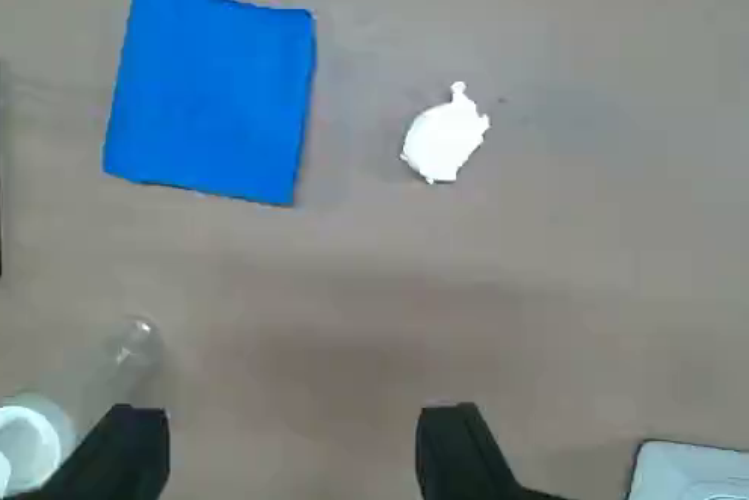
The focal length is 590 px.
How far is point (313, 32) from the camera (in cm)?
55.0
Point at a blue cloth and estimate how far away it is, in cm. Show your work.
Location: (210, 106)
Opposite edges: (119, 74), (307, 106)
Span in pixels = sqrt((307 - 119)^2 + (106 - 74)^2) = 191 px
Physical span ≈ 17.6 cm
Depth = focal length * physical span / span in pixels = 590 * 17.6 / 191 = 54.4 cm
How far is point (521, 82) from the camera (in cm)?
57.2
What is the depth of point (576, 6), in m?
0.563
